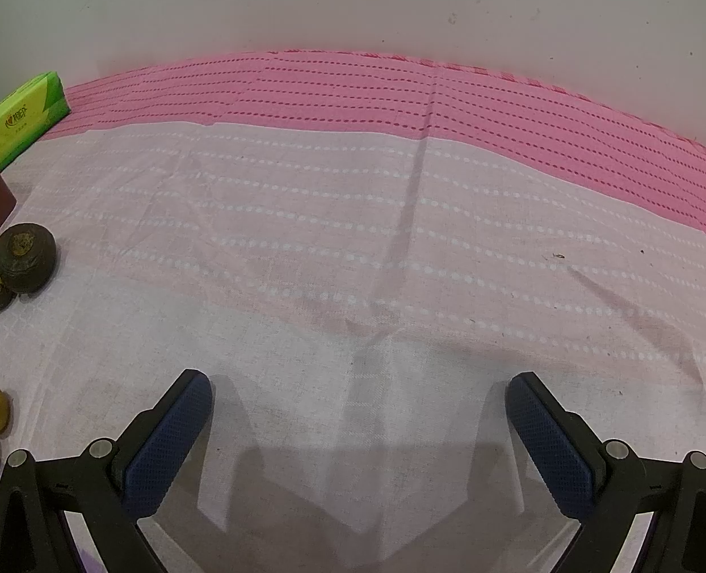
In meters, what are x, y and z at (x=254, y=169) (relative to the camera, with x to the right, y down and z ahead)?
(-0.055, -0.064, 0.181)

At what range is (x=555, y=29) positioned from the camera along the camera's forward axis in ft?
0.698

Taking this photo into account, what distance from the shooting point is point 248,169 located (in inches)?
7.14

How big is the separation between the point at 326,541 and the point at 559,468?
0.068 metres

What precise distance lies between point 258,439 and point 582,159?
0.253m

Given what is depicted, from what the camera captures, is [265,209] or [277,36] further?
[277,36]

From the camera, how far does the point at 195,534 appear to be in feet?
0.273

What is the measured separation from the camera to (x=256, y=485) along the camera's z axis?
0.309ft

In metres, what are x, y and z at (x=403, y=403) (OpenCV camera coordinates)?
(0.016, 0.038, 0.109)

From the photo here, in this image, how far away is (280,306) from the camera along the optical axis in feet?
0.433

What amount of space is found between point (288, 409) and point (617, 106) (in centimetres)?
39.2

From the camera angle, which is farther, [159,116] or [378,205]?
[159,116]

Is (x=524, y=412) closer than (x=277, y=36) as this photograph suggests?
Yes

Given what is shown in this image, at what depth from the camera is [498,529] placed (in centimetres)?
8.3

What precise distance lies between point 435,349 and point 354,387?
31mm

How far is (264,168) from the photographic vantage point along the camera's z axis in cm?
18.1

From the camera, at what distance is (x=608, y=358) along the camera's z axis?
0.114 meters
